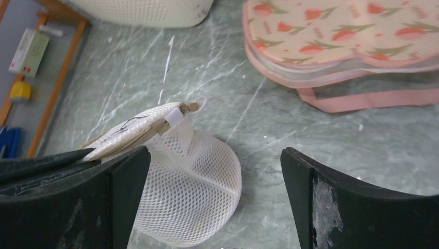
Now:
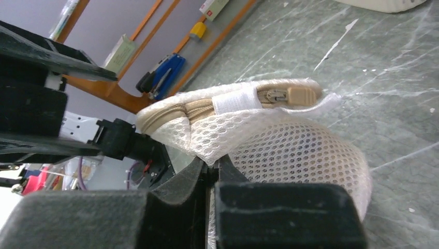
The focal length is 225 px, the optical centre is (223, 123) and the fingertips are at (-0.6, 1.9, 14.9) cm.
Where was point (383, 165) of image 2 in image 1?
[239, 121]
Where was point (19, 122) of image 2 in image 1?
out of view
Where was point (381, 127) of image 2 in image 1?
[226, 99]
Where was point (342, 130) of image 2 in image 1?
[206, 114]
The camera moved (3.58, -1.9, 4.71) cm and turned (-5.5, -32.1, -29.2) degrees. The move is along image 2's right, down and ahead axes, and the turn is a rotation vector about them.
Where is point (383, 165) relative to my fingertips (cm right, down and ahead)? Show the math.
Match in image 1: (239, 121)
Lens distortion: small
With the camera's turn undone = (239, 121) rotated by (5.5, 32.1, 29.2) degrees = (386, 144)
Shift in y = 144 - 165 = -21 px
Pixels from centre = 144 - 123 = 21 px
Depth = (focal length * move down - pixels from centre * move ahead) / shift = (225 * (-1.9) - 21 * 4.71) / (-21) = (-427.5 - 98.91) / (-21) = -526.41 / (-21) = 25.1 cm
Right of the camera ≈ 18.0 cm
Down from the camera ≈ 4.8 cm
Offset = (right, down, depth) - fingertips = (18.0, 4.8, 25.1) - (-0.6, 1.9, 14.9) = (18.6, 2.9, 10.2) cm
Between the fingers? no
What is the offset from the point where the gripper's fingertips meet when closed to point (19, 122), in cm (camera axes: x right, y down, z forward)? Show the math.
Match in image 1: out of view, so can't triangulate
Estimated depth ≈ 16.3 cm
Right of the camera ≈ -15.0 cm
Down from the camera ≈ -0.1 cm
Offset = (right, down, depth) - fingertips = (-15.0, -0.1, 16.3) - (-0.6, 1.9, 14.9) = (-14.4, -2.0, 1.4) cm
Between the fingers? no
